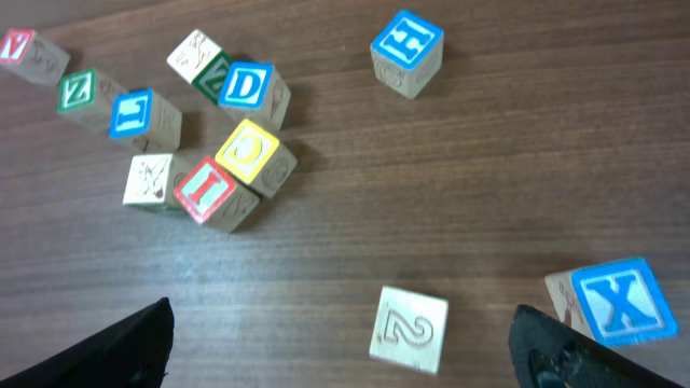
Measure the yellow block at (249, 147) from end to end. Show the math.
Real size ≈ 3.0 cm
Opposite edges: (231, 172), (264, 129)
Size in the image = √((264 - 231)² + (172 - 129)²) = 54 px
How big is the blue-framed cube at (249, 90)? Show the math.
Real size ≈ 4.0 cm
Opposite edges: (225, 84), (288, 102)
Size in the image = √((288 - 225)² + (102 - 84)²) = 66 px
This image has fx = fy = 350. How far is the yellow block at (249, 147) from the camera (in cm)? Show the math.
Depth = focal length × real size / size in the image = 350 × 3.0 / 54 = 19.4 cm
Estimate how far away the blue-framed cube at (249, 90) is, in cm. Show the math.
Depth = focal length × real size / size in the image = 350 × 4.0 / 66 = 21.2 cm
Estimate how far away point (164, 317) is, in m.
0.091
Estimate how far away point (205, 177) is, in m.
0.197
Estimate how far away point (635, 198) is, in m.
0.174
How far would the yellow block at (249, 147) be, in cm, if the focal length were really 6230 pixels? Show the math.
Depth = focal length × real size / size in the image = 6230 × 3.0 / 54 = 346.1 cm
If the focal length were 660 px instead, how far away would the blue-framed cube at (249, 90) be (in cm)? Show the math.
Depth = focal length × real size / size in the image = 660 × 4.0 / 66 = 40.0 cm
